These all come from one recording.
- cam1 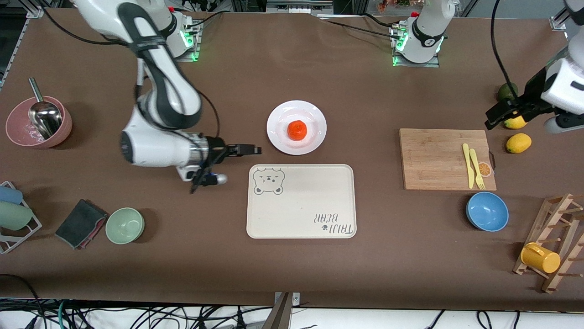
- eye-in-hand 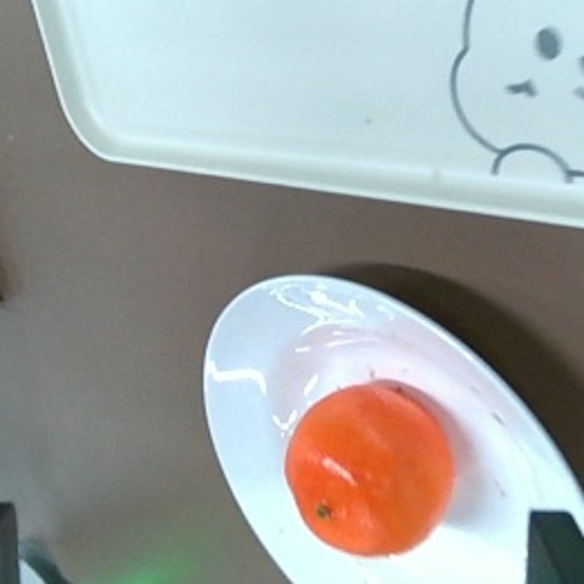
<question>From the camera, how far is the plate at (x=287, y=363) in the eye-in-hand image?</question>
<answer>42.1 centimeters</answer>
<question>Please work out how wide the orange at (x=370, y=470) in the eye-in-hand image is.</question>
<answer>7.4 centimeters</answer>
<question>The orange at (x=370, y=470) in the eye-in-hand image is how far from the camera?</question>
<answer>35.2 centimeters</answer>
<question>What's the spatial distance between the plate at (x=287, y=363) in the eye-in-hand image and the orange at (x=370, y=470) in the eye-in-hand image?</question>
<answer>8.5 centimeters</answer>
